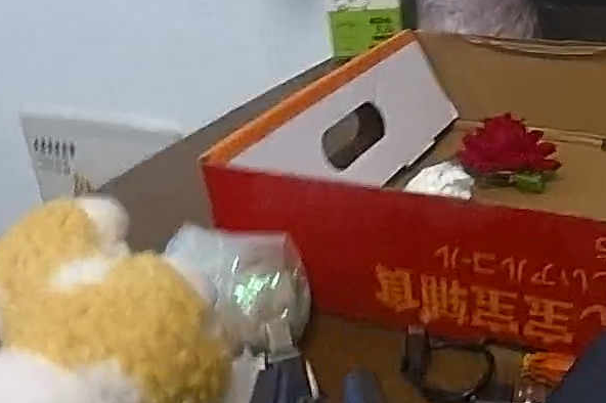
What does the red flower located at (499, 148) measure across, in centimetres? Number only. 3.7
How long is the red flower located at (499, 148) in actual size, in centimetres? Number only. 5.2
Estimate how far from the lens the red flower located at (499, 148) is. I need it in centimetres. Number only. 43.0
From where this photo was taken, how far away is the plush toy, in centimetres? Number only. 19.8
